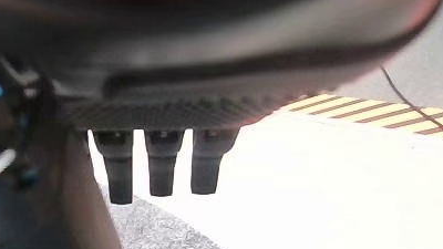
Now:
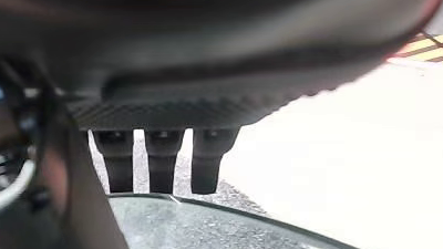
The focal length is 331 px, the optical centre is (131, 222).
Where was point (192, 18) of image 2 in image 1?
on the gripper
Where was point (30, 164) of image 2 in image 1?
moved
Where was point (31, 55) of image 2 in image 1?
on the gripper
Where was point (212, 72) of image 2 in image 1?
on the gripper
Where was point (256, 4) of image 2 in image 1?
on the gripper
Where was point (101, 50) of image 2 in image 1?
on the gripper
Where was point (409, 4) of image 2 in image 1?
on the gripper
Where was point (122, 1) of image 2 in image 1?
on the gripper
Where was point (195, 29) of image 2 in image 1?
on the gripper
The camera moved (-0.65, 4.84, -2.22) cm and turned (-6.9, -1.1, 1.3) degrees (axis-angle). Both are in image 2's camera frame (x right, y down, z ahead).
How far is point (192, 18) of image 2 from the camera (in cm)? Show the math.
In image 1: it moves with the camera, so can't triangulate
Depth by eye ≈ 4.6 cm
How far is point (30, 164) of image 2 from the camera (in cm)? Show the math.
In image 1: it moved, so can't triangulate
Depth by eye ≈ 4.5 cm
